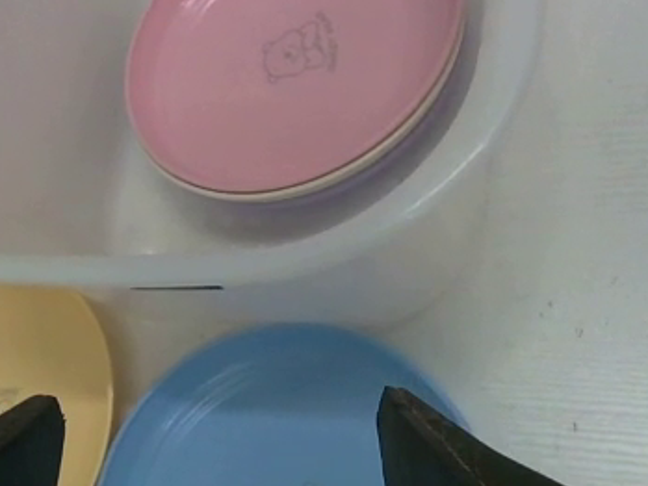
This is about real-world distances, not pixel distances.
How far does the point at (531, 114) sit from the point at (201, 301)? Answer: Roughly 20 centimetres
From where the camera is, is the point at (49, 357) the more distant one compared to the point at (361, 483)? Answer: Yes
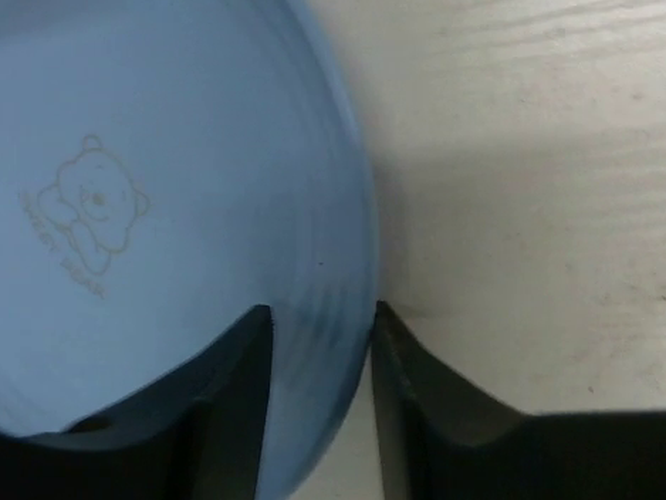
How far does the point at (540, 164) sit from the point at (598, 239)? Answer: Roughly 2 centimetres
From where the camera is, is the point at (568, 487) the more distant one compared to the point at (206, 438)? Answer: No
